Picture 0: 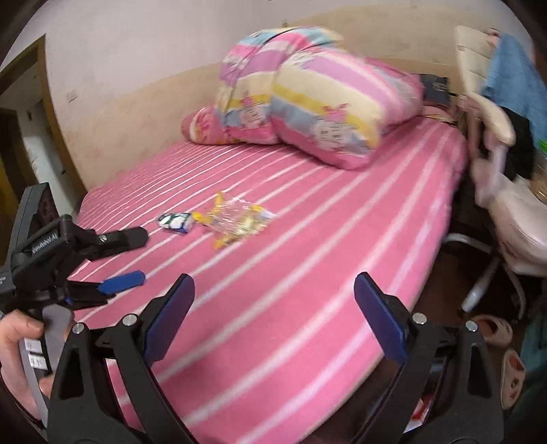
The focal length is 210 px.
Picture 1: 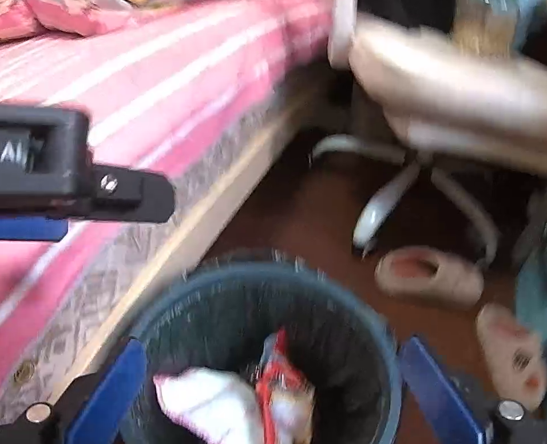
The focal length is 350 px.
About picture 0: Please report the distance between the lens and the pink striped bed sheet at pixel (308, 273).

It's 27.3 cm away.

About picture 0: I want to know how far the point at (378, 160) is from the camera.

That's 49.2 cm.

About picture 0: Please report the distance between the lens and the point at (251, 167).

Somewhere near 60.2 cm.

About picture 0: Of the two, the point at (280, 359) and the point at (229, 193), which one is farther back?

The point at (229, 193), by depth.

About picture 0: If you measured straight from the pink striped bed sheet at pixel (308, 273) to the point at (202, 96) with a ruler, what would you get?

My estimate is 182.4 cm.

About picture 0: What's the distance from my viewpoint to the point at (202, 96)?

The point at (202, 96) sits about 153.2 cm away.

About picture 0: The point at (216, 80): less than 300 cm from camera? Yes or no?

yes

